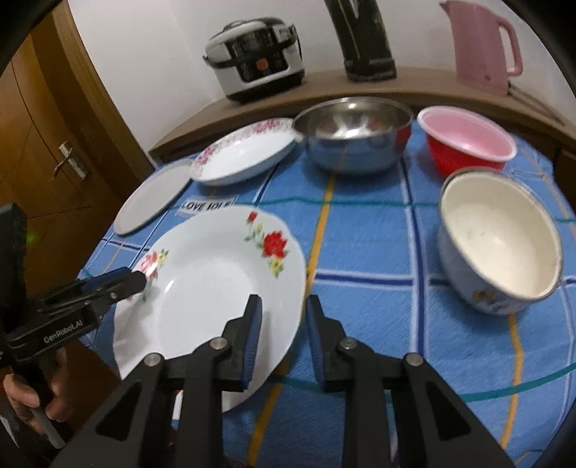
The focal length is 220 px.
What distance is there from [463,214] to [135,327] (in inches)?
11.19

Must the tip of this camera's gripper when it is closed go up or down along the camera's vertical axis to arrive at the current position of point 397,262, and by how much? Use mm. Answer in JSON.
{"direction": "up", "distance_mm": 25}

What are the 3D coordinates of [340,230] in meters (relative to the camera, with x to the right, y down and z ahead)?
(0.048, -0.013, 0.176)

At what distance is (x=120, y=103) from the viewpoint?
38.3cm

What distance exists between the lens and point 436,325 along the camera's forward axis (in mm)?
103

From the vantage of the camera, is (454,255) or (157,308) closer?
(454,255)

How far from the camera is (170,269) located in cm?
19.3

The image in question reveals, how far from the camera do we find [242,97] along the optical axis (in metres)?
0.416

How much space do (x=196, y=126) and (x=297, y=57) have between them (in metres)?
0.298

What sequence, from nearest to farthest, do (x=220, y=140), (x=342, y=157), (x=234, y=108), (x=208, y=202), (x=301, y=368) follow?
(x=301, y=368) → (x=342, y=157) → (x=208, y=202) → (x=220, y=140) → (x=234, y=108)

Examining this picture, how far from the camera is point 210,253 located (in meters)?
0.193

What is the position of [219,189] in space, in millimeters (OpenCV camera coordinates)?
(-83, -77, 283)

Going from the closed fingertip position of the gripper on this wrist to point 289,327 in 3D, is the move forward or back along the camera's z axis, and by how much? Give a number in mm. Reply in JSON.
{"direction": "back", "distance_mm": 21}

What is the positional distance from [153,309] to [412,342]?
205mm

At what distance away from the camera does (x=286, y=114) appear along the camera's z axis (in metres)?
0.354

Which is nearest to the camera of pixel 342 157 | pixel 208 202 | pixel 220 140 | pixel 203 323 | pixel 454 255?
pixel 454 255

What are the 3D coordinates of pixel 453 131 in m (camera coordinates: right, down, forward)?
(0.205, -0.137, 0.176)

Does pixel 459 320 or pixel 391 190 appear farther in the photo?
pixel 391 190

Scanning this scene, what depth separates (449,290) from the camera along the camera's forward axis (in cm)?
11.3

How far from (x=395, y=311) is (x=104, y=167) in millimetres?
789

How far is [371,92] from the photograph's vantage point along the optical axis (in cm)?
27.5

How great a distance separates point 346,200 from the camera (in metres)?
0.197

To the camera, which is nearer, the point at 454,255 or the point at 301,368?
the point at 454,255

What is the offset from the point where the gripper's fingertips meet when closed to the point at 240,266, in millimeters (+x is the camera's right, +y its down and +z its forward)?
(-34, -20, 47)

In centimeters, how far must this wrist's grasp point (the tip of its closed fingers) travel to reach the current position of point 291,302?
1.2

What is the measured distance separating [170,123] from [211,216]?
0.599 meters

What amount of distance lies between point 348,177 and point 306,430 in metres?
0.223
